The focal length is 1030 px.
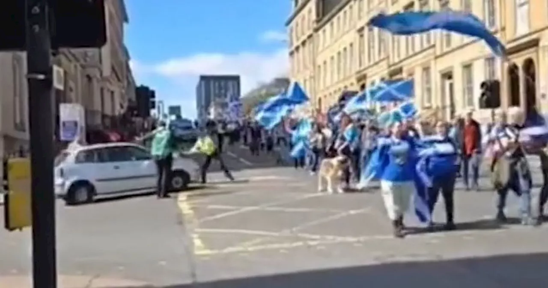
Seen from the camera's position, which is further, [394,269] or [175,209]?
[175,209]

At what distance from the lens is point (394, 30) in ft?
63.8

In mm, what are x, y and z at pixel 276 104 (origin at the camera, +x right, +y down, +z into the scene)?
(128, -1825, 47625)

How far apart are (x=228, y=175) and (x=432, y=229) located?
14937mm

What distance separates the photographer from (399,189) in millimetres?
14805

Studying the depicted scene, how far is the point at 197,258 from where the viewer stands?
13.5 meters

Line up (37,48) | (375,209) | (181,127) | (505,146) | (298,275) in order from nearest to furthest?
(37,48)
(298,275)
(505,146)
(375,209)
(181,127)

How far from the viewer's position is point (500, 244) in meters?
13.7

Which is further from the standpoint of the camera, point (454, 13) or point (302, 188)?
point (302, 188)

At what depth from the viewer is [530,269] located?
11.4 m

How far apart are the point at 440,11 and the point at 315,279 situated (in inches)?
408

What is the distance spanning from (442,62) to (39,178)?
44.1 m

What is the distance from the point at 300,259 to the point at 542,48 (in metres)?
24.5

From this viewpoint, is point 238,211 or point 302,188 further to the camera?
point 302,188

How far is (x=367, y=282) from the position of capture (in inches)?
429

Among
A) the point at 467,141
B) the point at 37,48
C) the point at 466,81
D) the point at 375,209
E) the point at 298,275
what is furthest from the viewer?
the point at 466,81

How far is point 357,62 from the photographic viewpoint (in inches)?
2810

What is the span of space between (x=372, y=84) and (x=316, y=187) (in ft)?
125

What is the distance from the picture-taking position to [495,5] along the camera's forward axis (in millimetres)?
40406

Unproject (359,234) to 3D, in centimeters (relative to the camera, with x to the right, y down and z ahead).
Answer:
(129, 135, 1552)

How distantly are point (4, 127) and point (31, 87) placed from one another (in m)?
28.8

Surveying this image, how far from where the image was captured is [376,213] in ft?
60.0

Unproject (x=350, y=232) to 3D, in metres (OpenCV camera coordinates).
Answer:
(1.16, 1.35, 15.73)
